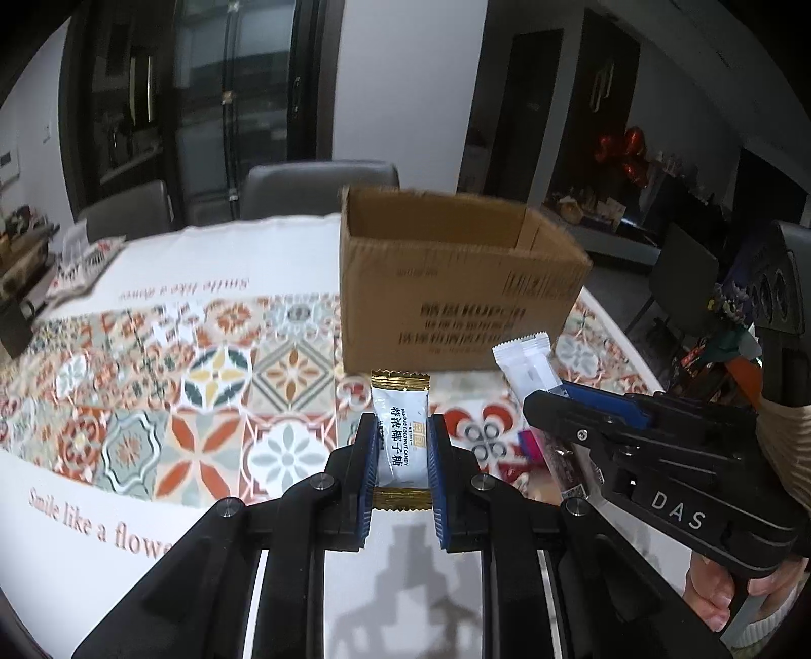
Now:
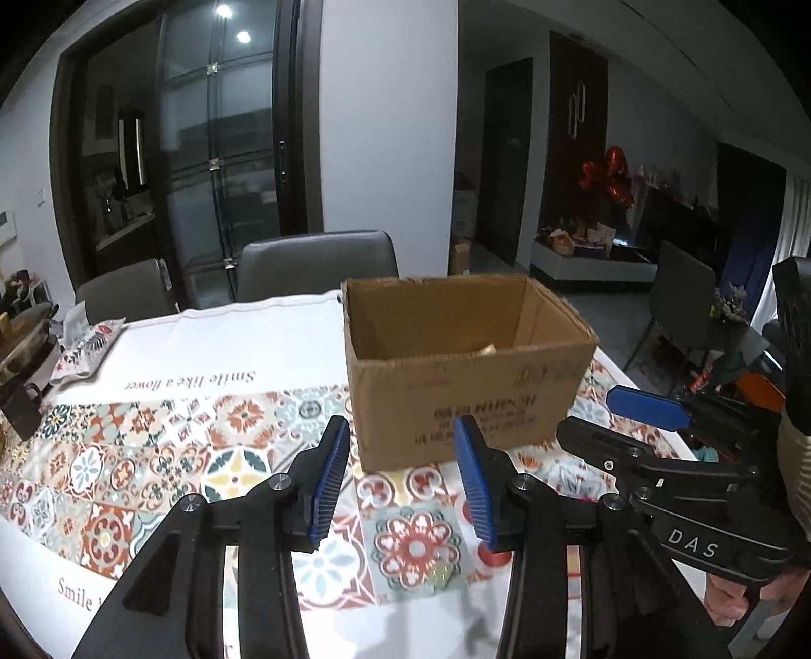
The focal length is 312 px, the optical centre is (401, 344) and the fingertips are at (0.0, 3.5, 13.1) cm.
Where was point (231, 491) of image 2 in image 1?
[211, 388]
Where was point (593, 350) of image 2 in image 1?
[586, 276]
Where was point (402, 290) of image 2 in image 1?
[402, 200]
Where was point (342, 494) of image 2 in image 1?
[321, 394]
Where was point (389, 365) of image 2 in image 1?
[381, 246]
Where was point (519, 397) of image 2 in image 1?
[507, 307]
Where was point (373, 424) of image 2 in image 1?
[359, 312]
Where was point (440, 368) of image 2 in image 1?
[431, 256]
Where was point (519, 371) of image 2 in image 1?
[509, 276]
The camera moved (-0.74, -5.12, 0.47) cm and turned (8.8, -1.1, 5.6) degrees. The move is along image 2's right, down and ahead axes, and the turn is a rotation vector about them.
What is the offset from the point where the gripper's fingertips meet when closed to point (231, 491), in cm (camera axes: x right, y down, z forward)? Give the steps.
Same point in image 1: (211, 388)
Lens distortion: too large to triangulate
Depth ≈ 27.6 cm
Right of the camera ≈ -18.5 cm
Down from the camera ≈ 16.0 cm
Offset = (right, down, depth) − fingertips = (-18.5, 16.0, 27.6) − (0.0, 3.5, 13.1) = (-18.5, 12.5, 14.5) cm
Between the fingers? no
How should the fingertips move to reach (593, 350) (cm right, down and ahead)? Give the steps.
Same point in image 1: (586, 276)
Lens distortion: too large to triangulate
Depth ≈ 25.7 cm
Right of the camera ≈ 18.3 cm
Down from the camera ≈ 0.5 cm
Offset = (right, down, depth) − fingertips = (18.3, 0.5, 25.7) − (0.0, 3.5, 13.1) = (18.3, -3.0, 12.6) cm
Between the fingers? no
